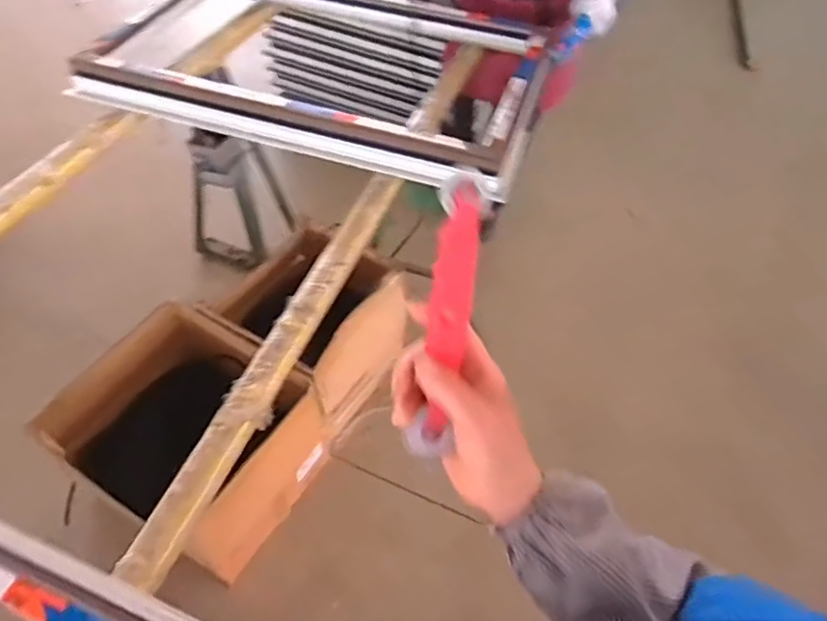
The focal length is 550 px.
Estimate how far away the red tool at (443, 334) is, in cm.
37.2
